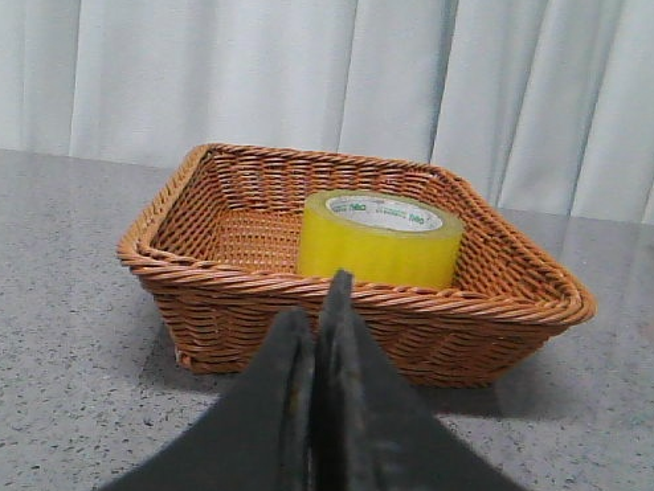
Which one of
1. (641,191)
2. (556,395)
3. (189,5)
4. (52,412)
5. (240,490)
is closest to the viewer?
(240,490)

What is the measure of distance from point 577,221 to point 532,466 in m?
0.56

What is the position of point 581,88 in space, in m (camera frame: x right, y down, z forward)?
(0.312, -0.193, 0.791)

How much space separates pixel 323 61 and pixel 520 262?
427 mm

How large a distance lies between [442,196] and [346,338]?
48.9 cm

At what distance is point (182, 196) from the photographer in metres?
0.44

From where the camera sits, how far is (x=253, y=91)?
2.494ft

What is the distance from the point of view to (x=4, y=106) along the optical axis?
0.75 meters

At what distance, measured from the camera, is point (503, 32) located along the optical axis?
745 mm

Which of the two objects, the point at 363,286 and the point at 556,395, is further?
the point at 556,395

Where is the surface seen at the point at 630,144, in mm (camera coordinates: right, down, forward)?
(375, -124, 802)

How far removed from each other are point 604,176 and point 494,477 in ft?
2.70

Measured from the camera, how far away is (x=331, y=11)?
2.389 feet

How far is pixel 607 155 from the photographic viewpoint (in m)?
0.81

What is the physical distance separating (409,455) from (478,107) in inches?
29.29

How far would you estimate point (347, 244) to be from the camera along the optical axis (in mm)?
405

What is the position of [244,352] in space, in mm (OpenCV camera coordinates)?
(-42, 54, 333)

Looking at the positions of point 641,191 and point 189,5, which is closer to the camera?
point 189,5

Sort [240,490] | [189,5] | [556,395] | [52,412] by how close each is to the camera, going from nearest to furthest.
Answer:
[240,490] < [52,412] < [556,395] < [189,5]

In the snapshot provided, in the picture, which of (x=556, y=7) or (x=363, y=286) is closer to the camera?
(x=363, y=286)

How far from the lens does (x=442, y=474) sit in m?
0.07

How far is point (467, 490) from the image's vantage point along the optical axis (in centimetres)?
6.7

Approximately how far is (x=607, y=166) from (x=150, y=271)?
26.80 inches
